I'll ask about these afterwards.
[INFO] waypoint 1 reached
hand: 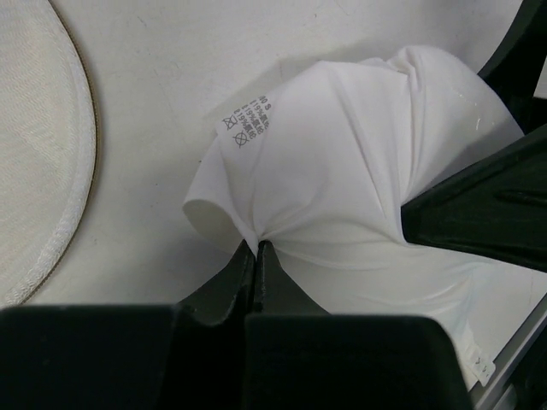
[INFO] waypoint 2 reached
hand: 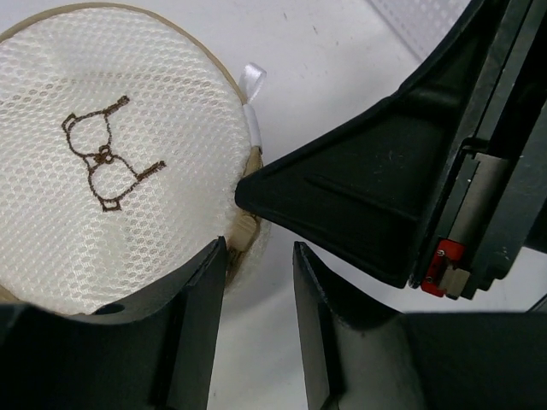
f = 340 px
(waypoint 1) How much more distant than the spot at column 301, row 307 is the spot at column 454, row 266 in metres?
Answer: 0.111 m, approximately.
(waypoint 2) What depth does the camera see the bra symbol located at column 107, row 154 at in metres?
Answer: Maybe 0.162 m.
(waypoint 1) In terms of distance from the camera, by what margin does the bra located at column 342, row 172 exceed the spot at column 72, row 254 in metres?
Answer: 0.025 m, approximately.
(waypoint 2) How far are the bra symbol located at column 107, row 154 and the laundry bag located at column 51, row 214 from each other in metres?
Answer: roughly 0.039 m
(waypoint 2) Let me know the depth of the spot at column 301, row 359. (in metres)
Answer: About 0.281 m from the camera.
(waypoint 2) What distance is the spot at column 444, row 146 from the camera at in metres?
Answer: Around 0.108 m.
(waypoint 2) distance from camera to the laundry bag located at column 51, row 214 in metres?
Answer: Close to 0.158 m.
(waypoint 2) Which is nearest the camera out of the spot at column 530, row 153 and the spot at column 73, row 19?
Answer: the spot at column 530, row 153
